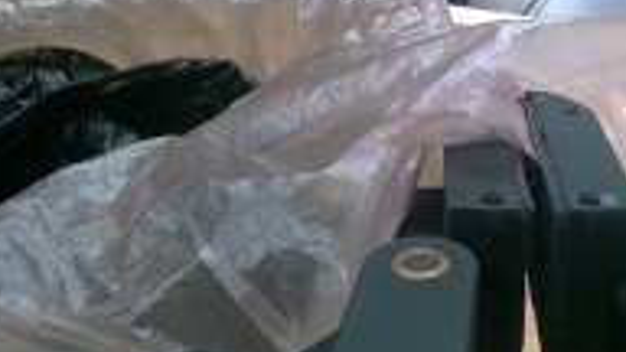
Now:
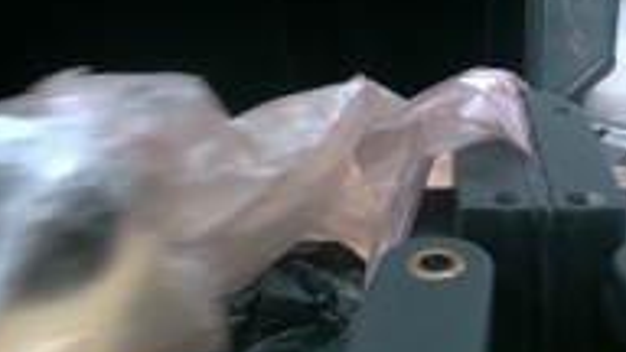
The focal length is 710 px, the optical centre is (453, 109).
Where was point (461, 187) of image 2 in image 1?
on the gripper
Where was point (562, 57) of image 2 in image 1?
out of view
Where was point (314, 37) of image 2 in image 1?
out of view
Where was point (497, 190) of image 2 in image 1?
on the gripper
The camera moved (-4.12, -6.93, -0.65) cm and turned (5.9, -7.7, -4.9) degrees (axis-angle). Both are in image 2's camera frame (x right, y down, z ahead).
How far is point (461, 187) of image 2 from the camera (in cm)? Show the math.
In image 1: it moves with the camera, so can't triangulate
Estimated depth ≈ 8.7 cm
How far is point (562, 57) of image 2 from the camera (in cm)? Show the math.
In image 1: out of view, so can't triangulate
Estimated depth ≈ 178.7 cm
